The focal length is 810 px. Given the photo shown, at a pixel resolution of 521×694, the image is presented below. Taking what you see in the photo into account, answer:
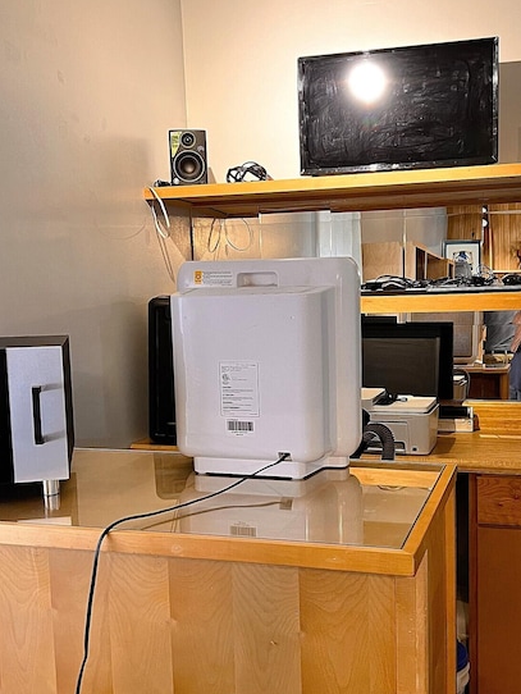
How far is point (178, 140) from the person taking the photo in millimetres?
3054

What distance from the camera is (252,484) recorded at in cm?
166

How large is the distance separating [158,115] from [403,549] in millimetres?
2346

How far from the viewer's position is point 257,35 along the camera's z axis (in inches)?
129

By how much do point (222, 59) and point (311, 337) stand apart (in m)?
2.09

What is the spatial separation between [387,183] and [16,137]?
1214 mm

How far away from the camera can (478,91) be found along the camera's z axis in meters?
2.76

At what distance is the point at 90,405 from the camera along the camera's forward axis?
8.61 feet

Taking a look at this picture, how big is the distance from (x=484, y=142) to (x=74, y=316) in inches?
57.7

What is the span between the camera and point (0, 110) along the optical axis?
2211 mm

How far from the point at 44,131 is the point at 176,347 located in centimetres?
102

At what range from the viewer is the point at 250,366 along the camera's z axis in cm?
163

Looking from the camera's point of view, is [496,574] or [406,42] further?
[406,42]

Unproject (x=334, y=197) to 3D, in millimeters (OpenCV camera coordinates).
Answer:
(287, -571, 3147)

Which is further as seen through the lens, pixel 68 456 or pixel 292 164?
pixel 292 164

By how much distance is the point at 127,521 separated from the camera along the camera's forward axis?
4.68 feet

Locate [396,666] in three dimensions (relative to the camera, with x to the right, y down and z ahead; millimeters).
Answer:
(213, 502, 1246)

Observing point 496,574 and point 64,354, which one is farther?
point 496,574

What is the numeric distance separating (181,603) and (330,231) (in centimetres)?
207

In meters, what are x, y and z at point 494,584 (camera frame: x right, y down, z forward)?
(0.73, 0.74, 2.45)

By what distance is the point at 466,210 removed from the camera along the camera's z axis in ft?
9.89

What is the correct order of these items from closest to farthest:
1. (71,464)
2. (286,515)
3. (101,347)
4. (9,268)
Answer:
(286,515) → (71,464) → (9,268) → (101,347)

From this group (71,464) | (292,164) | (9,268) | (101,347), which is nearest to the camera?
(71,464)
